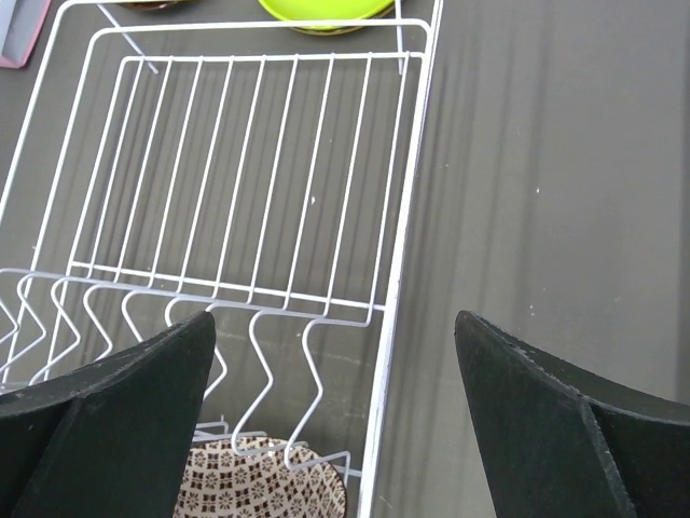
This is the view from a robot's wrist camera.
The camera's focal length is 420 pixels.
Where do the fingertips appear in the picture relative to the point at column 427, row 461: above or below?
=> above
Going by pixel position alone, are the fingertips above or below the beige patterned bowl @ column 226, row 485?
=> above
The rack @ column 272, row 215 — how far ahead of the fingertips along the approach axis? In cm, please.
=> 17.2cm
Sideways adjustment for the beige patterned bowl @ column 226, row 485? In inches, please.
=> left: 2.8in
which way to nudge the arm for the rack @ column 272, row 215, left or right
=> left
